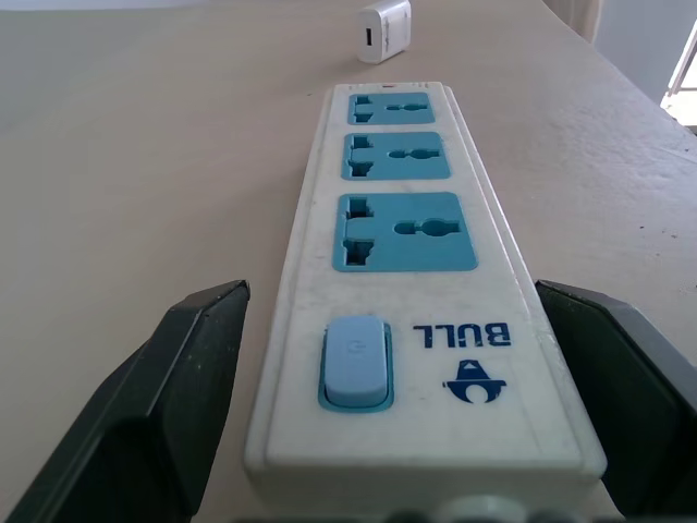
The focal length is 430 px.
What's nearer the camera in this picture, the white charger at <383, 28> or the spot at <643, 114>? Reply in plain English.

Looking at the white charger at <383, 28> and the spot at <643, 114>, the camera sits closer to the spot at <643, 114>.

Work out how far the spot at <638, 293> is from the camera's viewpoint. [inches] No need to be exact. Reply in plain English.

In camera coordinates, the spot at <638, 293> has a depth of 5 inches.

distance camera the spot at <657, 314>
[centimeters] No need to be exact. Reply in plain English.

From where the picture was taken, the spot at <657, 314> is about 12 centimeters away.

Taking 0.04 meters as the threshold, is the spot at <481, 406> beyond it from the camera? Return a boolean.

true

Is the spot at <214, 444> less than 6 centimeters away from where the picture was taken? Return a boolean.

false

